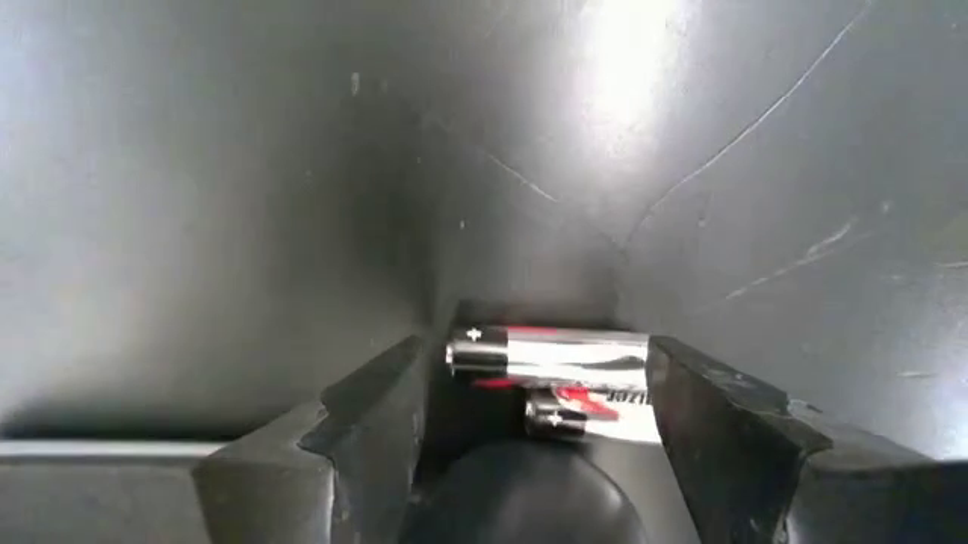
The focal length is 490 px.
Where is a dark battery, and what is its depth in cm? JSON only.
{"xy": [516, 355], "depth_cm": 12.6}
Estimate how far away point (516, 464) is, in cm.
12.5
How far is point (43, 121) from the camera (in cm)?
11.7
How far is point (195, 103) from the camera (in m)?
0.117
